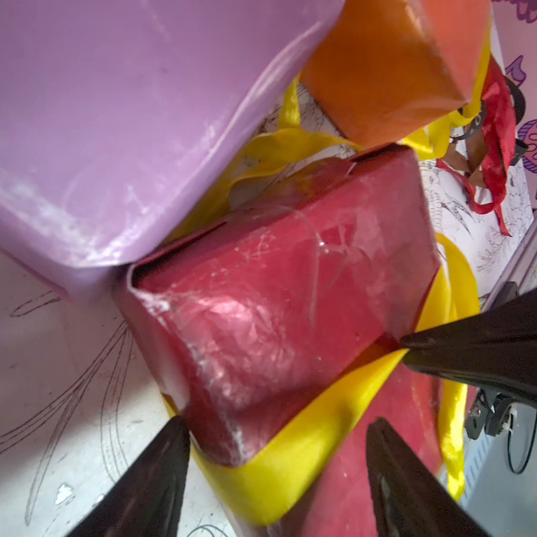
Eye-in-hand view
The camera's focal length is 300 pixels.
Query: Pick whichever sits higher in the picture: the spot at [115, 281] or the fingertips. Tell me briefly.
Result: The spot at [115, 281] is higher in the picture.
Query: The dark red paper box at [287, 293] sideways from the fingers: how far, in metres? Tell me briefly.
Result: For the dark red paper box at [287, 293]: 0.002 m right.
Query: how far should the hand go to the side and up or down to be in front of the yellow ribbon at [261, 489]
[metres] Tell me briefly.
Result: About 0.005 m left and 0.001 m down.
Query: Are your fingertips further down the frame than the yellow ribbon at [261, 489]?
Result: No.
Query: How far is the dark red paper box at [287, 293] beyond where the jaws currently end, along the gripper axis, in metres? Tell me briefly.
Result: Estimated 0.015 m.
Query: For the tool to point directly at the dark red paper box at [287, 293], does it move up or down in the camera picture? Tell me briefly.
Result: Go up to aim at the dark red paper box at [287, 293].
